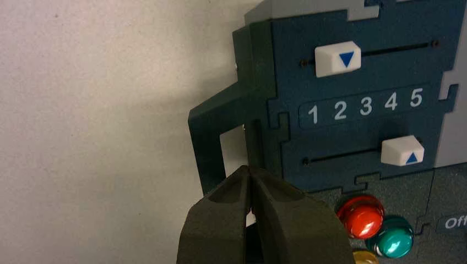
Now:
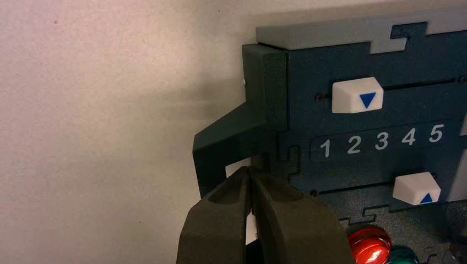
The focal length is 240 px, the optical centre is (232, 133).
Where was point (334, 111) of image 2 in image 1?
[318, 75]
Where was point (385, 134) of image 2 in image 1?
[369, 99]
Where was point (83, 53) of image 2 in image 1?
[83, 44]
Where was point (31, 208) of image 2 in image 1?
[32, 202]
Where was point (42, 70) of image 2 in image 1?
[44, 62]
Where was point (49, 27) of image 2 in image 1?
[50, 21]
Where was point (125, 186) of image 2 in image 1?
[125, 176]
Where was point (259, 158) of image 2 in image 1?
[252, 128]
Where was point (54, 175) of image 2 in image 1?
[55, 167]
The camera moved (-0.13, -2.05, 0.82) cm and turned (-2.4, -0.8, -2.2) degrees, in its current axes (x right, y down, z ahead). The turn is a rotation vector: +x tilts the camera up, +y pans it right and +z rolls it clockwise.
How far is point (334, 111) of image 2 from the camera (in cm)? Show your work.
Match in image 1: (318, 75)
Lens distortion: small
Corrected for the turn = (318, 75) rotated by (2.4, 0.8, 2.2) degrees = (325, 67)
Disparity in y = 67 - 111 = -44 px
Pixels from centre = 67 - 133 = -66 px
Depth = (focal length · move down - pixels from centre · move ahead) / disparity = (240 · (-2.05) - (-66) · 0.82) / (-44) = (-492 - (-54.12)) / (-44) = -437.88 / (-44) = 10.0 cm
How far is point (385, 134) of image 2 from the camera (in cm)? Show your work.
Match in image 1: (369, 99)
Lens distortion: small
Corrected for the turn = (369, 99) rotated by (2.4, 0.8, 2.2) degrees = (376, 94)
Disparity in y = 94 - 134 = -40 px
Pixels from centre = 94 - 133 = -39 px
Depth = (focal length · move down - pixels from centre · move ahead) / disparity = (240 · (-2.05) - (-39) · 0.82) / (-40) = (-492 - (-31.98)) / (-40) = -460.02 / (-40) = 11.5 cm
